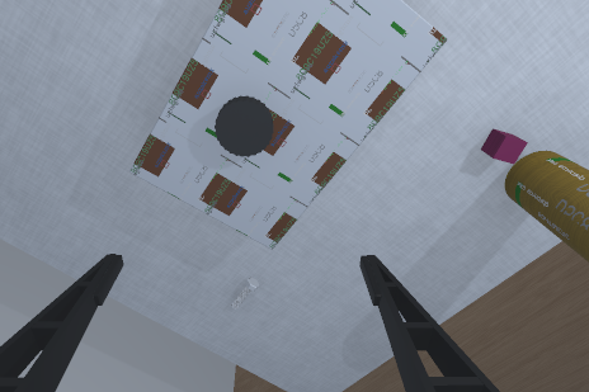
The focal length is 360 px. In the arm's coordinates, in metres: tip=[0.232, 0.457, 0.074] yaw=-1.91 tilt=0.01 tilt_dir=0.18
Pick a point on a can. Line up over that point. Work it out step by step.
Can: at (575, 208)
Spot straight below the gripper: (253, 154)
Error right in the picture: about 0.229 m
Error up in the picture: about -0.032 m
Picture right, in the arm's axes = (cos(yaw), sin(yaw)) = (cos(-1.91), sin(-1.91)) = (-0.333, -0.943)
Picture up, in the arm's axes = (-sin(yaw), cos(yaw)) = (0.943, -0.333)
Move = error right * picture right + error up * picture up = 0.229 * (-0.333, -0.943) + (-0.032) * (0.943, -0.333) = (-0.106, -0.205) m
Goal = tip + move = (0.232, 0.457) + (-0.106, -0.205) = (0.126, 0.252) m
Length of the move = sqrt((-0.106)^2 + (-0.205)^2) = 0.231 m
Lined up to begin with (within 0.02 m)? 0.231 >= 0.02, so no
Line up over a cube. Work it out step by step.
Cube: at (503, 146)
Spot straight below the gripper: (253, 154)
Error right in the picture: about 0.204 m
Error up in the picture: about -0.007 m, after correcting for the viewing angle (in raw pixels, the point is above the landing spot)
Picture right, in the arm's axes = (cos(yaw), sin(yaw)) = (cos(-1.91), sin(-1.91)) = (-0.333, -0.943)
Picture up, in the arm's axes = (-sin(yaw), cos(yaw)) = (0.943, -0.333)
Move = error right * picture right + error up * picture up = 0.204 * (-0.333, -0.943) + (-0.007) * (0.943, -0.333) = (-0.075, -0.190) m
Goal = tip + move = (0.232, 0.457) + (-0.075, -0.190) = (0.157, 0.267) m
Length of the move = sqrt((-0.075)^2 + (-0.190)^2) = 0.204 m
Lined up to begin with (within 0.02 m)? 0.204 >= 0.02, so no
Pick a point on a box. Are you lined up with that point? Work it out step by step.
Box: at (297, 65)
Spot straight below the gripper: (253, 154)
Error right in the picture: about 0.029 m
Error up in the picture: about 0.059 m
Picture right, in the arm's axes = (cos(yaw), sin(yaw)) = (cos(-1.91), sin(-1.91)) = (-0.333, -0.943)
Picture up, in the arm's axes = (-sin(yaw), cos(yaw)) = (0.943, -0.333)
Move = error right * picture right + error up * picture up = 0.029 * (-0.333, -0.943) + 0.059 * (0.943, -0.333) = (0.046, -0.047) m
Goal = tip + move = (0.232, 0.457) + (0.046, -0.047) = (0.278, 0.410) m
Length of the move = sqrt(0.046^2 + (-0.047)^2) = 0.066 m
Lined up (within 0.02 m)? 0.066 >= 0.02, so no
